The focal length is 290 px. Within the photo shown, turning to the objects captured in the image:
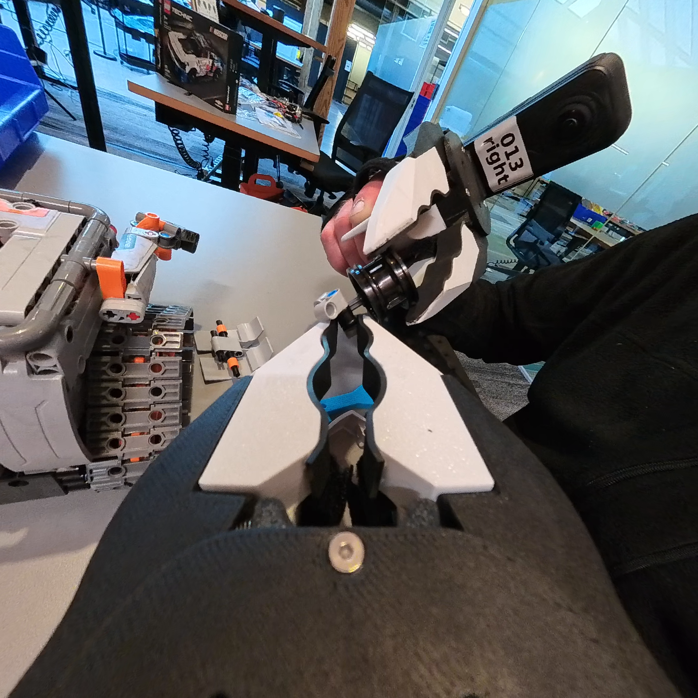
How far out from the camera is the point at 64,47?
279.8 cm

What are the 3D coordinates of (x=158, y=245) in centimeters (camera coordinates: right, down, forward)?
(-11.9, -6.5, 18.4)

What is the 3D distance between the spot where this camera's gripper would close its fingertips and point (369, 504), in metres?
0.133

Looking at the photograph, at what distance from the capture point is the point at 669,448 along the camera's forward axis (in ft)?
0.685

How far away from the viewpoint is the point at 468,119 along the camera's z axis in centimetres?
292.4

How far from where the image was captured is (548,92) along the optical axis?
0.551ft

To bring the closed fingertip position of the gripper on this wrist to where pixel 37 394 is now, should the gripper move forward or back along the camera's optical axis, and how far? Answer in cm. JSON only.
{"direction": "back", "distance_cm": 5.4}

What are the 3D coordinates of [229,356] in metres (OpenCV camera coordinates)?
(-0.098, 0.006, 0.239)

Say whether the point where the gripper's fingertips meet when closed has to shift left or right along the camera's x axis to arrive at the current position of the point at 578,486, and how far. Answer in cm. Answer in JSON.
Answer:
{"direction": "right", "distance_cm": 18.7}

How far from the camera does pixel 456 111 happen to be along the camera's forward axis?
3.137 meters

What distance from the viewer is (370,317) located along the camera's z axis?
0.128 meters

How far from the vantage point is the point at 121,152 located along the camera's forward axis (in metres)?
2.154

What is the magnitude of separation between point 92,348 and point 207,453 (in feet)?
0.358

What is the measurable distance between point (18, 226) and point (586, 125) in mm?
283

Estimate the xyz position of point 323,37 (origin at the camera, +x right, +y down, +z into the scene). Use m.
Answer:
(-0.405, -4.986, 4.689)

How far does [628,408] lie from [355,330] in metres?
0.260

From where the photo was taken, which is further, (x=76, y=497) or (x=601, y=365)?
(x=601, y=365)

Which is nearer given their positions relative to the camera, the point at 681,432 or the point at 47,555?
the point at 47,555

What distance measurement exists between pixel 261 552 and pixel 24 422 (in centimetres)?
11.0

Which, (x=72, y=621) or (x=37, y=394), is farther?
(x=37, y=394)

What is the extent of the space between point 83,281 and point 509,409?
1837 mm

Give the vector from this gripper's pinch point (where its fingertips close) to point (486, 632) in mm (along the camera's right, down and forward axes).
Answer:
(19, 55, -111)

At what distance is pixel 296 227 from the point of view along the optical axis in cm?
47.9

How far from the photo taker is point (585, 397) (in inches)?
11.01

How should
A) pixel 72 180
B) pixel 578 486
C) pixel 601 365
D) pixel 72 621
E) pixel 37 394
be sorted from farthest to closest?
pixel 72 180, pixel 601 365, pixel 578 486, pixel 37 394, pixel 72 621

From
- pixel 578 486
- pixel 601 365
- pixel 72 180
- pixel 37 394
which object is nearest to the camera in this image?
pixel 37 394

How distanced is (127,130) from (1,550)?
3473mm
